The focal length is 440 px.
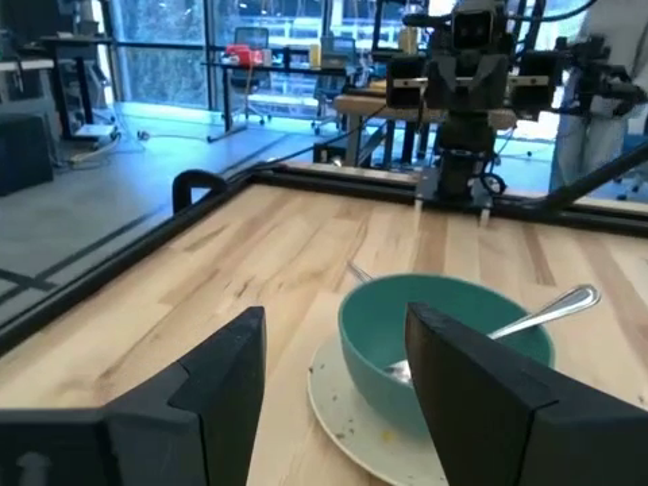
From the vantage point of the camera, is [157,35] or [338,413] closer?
[338,413]

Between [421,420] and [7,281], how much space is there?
234.3 centimetres

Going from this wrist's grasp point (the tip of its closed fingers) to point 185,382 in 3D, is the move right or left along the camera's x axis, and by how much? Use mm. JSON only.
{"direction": "left", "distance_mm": 23}

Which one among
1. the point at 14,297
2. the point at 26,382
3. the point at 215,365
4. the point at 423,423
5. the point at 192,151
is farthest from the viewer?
the point at 192,151

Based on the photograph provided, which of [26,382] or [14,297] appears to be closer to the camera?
[26,382]

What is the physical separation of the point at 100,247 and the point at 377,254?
2.214 metres

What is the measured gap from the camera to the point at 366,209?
73.9 centimetres

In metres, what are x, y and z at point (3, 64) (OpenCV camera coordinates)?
(-2.243, -1.255, 2.890)

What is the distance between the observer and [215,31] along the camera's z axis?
449.8 cm

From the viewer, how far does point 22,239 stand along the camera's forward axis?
94.44 inches

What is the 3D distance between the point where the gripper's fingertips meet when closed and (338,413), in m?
0.244

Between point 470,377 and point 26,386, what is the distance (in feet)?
1.235

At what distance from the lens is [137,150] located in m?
4.201

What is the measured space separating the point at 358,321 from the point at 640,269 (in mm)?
463

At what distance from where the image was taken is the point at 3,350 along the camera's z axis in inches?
14.08

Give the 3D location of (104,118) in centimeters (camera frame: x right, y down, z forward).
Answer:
(-230.7, -131.5, 443.6)

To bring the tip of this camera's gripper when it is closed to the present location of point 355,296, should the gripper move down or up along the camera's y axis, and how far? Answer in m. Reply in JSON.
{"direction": "down", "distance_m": 0.022}

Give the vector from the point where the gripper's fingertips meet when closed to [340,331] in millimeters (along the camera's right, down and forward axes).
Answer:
(9, 42, 198)

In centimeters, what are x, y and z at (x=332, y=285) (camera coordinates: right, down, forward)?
(0.9, 4.9, 50.9)

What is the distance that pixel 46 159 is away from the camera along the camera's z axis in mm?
3220

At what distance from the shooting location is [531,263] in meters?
0.597

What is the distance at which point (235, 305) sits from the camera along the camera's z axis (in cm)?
45.6

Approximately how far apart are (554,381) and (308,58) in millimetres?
4525

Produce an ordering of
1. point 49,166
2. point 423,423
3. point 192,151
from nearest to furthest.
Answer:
point 423,423, point 49,166, point 192,151

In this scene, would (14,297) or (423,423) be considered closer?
(423,423)

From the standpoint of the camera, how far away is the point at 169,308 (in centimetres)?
44.4

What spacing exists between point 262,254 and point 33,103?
375.8 cm
